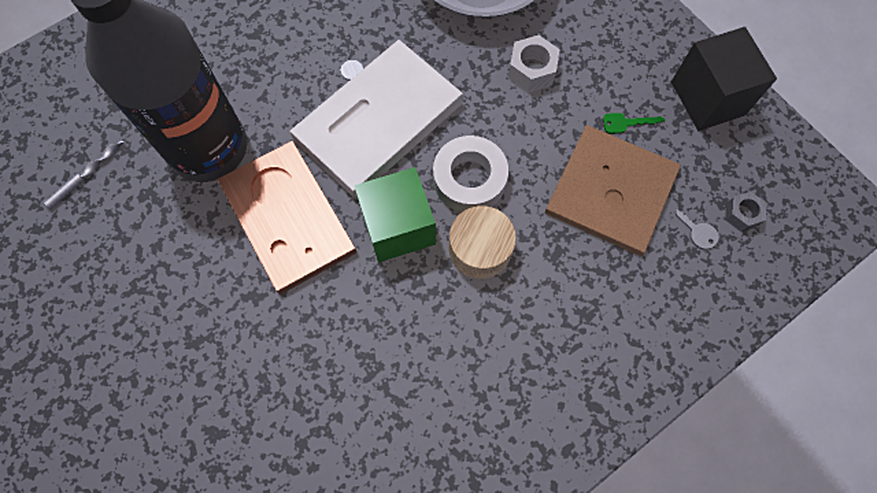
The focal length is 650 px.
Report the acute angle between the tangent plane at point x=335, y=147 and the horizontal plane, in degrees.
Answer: 0
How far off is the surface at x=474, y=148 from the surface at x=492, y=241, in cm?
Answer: 8
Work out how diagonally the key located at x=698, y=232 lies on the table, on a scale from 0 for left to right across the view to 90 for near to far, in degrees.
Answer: 29
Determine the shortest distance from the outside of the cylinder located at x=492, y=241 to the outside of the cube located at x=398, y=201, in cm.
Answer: 1
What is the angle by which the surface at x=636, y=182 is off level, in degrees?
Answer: 0
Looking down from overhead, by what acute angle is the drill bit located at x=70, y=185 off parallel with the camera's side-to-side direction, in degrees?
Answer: 49
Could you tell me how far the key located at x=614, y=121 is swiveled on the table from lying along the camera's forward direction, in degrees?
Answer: 85
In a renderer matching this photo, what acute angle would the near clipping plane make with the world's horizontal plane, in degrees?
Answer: 19
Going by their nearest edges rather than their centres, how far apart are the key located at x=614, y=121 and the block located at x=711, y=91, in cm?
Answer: 2
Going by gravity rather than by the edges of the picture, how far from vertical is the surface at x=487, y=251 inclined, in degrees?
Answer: 90
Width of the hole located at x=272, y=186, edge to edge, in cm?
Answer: 3
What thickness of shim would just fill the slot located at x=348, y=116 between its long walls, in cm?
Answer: 1
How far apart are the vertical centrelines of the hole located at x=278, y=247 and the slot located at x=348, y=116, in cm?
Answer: 12
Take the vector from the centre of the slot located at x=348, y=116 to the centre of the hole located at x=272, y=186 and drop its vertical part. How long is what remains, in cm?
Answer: 8
